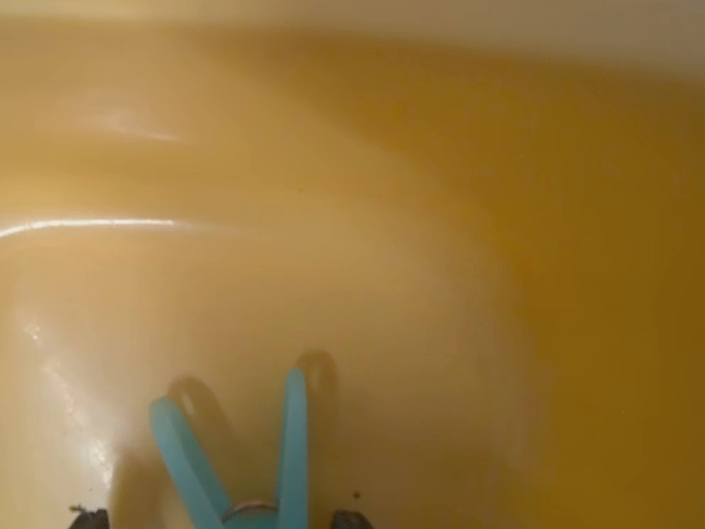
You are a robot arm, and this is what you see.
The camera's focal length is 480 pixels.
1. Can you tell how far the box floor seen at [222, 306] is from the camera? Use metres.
0.098 m
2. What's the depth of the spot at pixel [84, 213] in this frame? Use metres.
0.090 m
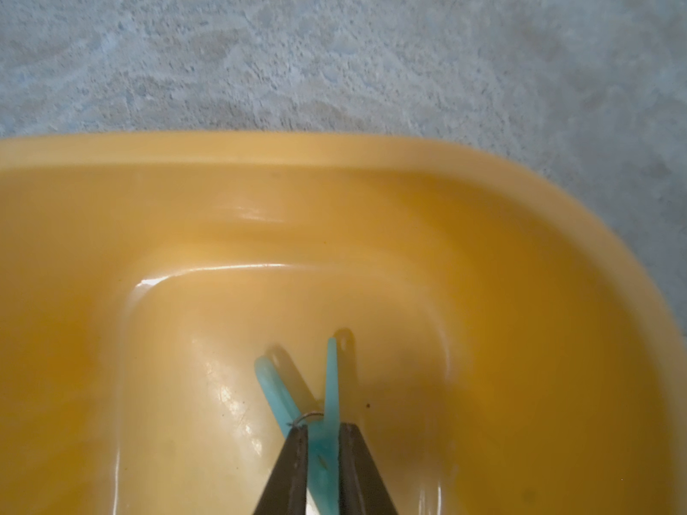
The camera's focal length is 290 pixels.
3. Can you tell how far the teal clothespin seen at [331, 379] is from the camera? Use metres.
0.105 m
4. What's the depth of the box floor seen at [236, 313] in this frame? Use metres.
0.107 m
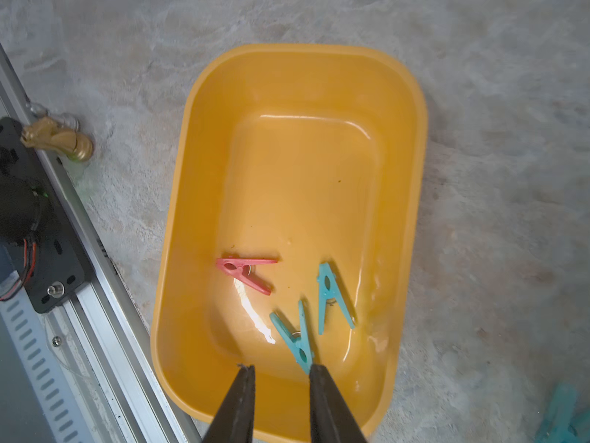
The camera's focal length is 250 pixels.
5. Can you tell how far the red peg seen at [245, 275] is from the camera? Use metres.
0.224 m
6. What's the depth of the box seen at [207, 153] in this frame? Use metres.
0.221 m
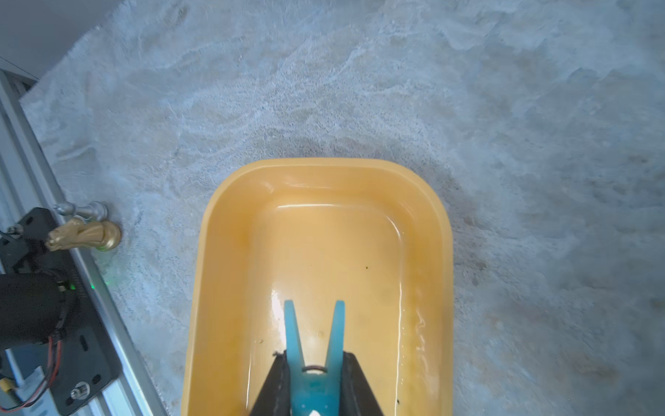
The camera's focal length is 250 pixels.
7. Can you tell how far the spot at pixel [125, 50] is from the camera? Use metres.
0.296 m
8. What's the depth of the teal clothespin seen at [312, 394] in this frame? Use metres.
0.072 m
